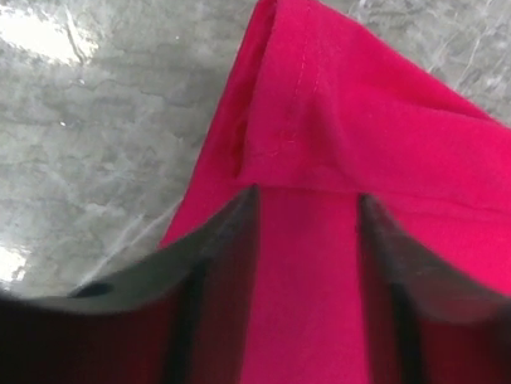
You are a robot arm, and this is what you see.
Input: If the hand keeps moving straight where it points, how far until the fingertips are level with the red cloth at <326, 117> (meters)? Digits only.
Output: 0.050
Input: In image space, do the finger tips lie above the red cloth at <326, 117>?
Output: no
